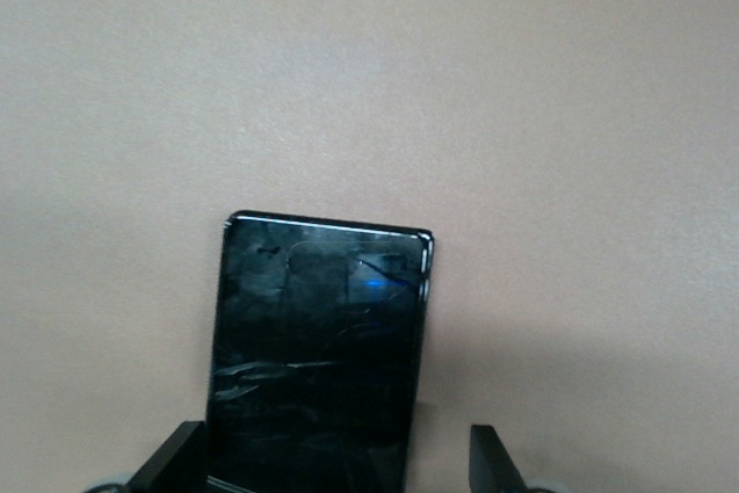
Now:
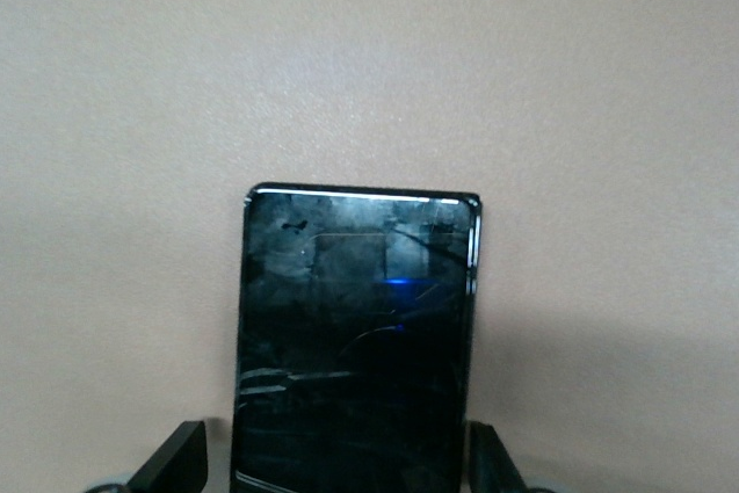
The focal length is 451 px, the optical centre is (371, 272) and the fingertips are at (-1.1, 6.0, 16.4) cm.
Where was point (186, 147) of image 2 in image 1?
[171, 173]
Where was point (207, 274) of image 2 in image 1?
[186, 288]
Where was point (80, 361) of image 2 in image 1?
[62, 363]
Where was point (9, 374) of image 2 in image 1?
out of view
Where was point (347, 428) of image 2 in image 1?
[309, 431]
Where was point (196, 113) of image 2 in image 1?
[183, 142]
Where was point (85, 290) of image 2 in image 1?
[70, 298]
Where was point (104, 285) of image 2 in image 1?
[89, 295]
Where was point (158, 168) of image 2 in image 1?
[144, 190]
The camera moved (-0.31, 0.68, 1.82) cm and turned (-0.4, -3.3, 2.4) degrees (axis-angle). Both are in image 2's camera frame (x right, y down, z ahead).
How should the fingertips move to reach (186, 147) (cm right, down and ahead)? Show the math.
In image 1: (171, 173)
Lens distortion: small
Without the rotation = (171, 173) rotated by (0.4, 3.3, -2.4) degrees = (197, 180)
Disparity in y = 180 - 147 = 33 px
Pixels from centre = 180 - 272 = -92 px
Depth = (focal length * move down - pixels from centre * move ahead) / disparity = (451 * 0.68 - (-92) * 1.82) / 33 = (306.68 - (-167.44)) / 33 = 474.12 / 33 = 14.4 cm
Right of the camera = (x - centre x) * depth / focal length = (186 - 371) * 14.4 / 451 = -5.9 cm
Down from the camera = (y - centre y) * depth / focal length = (147 - 272) * 14.4 / 451 = -4.0 cm
From the fingertips = (right, down, depth) - fingertips = (-5.9, -4.0, 14.4) - (-1.1, 6.0, 16.4) = (-4.8, -10.0, -2.0) cm
Would the fingertips close on that exact spot? no
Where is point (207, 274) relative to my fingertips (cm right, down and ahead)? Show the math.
In image 1: (186, 288)
Lens distortion: small
Without the rotation = (186, 288) rotated by (0.4, 3.3, -2.4) degrees = (216, 292)
Disparity in y = 292 - 274 = 18 px
Pixels from centre = 292 - 272 = 20 px
Depth = (focal length * move down - pixels from centre * move ahead) / disparity = (451 * 0.68 - 20 * 1.82) / 18 = (306.68 - 36.4) / 18 = 270.28 / 18 = 15.0 cm
Right of the camera = (x - centre x) * depth / focal length = (207 - 371) * 15.0 / 451 = -5.5 cm
Down from the camera = (y - centre y) * depth / focal length = (274 - 272) * 15.0 / 451 = 0.1 cm
From the fingertips = (right, down, depth) - fingertips = (-5.5, 0.1, 15.0) - (-1.1, 6.0, 16.4) = (-4.4, -5.9, -1.4) cm
Would the fingertips close on that exact spot? no
